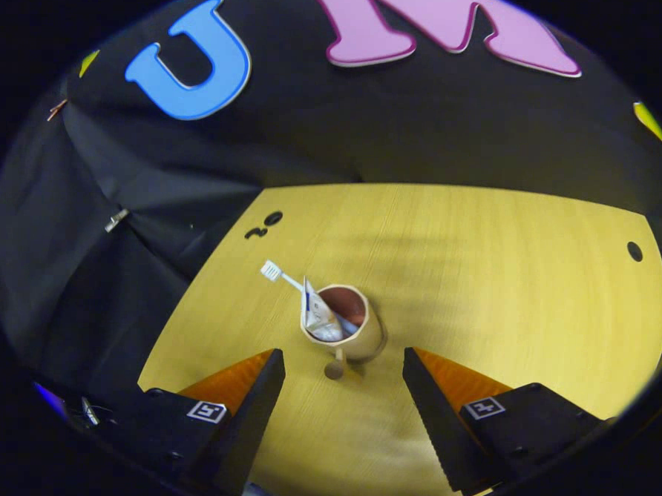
[request] Please tell me the depth of the point at (228, 95) as seen from the camera.
1. 588 millimetres
2. 305 millimetres
3. 1133 millimetres
[reply] 2
[request] Please tell me the depth of the point at (286, 102) as seen from the camera.
1. 327 millimetres
2. 607 millimetres
[reply] 1
[request] Please tell me the depth of the point at (461, 162) as seen from the camera.
1. 370 millimetres
2. 132 millimetres
3. 221 millimetres
[reply] 1
[request] Please tell me the depth of the point at (177, 124) as seen from the camera.
1. 1425 millimetres
2. 381 millimetres
3. 737 millimetres
[reply] 2
